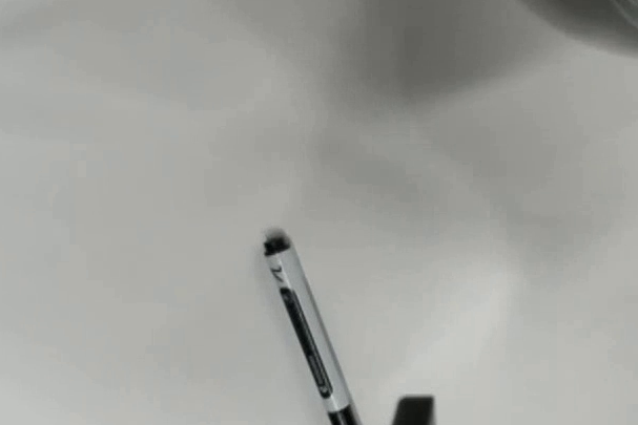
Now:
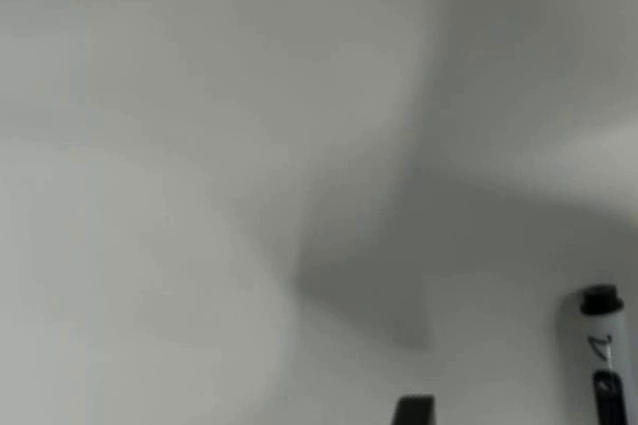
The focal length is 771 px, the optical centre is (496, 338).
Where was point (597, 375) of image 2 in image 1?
[283, 291]
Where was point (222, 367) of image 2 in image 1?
[59, 317]
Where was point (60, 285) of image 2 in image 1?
out of view
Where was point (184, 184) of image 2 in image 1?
[14, 207]
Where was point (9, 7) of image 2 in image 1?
out of view
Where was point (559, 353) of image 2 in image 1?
[266, 282]
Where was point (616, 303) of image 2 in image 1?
[286, 247]
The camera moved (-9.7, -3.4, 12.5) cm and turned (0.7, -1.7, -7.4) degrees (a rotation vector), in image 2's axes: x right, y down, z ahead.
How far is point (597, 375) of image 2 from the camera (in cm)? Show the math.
Match in image 1: (283, 291)
Lens distortion: small
Without the rotation = (283, 291) rotated by (-0.7, 1.7, 7.4) degrees = (315, 275)
Disparity in x = 315 - 597 = -282 px
Pixels from centre = 315 - 496 = -181 px
Depth = (focal length * move right - pixels from centre * move ahead) / disparity = (771 * (-9.7) - (-181) * 12.5) / (-282) = (-7478.7 - (-2262.5)) / (-282) = -5216.2 / (-282) = 18.5 cm
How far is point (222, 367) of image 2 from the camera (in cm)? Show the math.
Match in image 1: (59, 317)
Lens distortion: small
Without the rotation = (59, 317) rotated by (-0.7, 1.7, 7.4) degrees = (95, 273)
Disparity in x = 95 - 222 = -127 px
Pixels from centre = 95 - 496 = -401 px
Depth = (focal length * move right - pixels from centre * move ahead) / disparity = (771 * (-9.7) - (-401) * 12.5) / (-127) = (-7478.7 - (-5012.5)) / (-127) = -2466.2 / (-127) = 19.4 cm
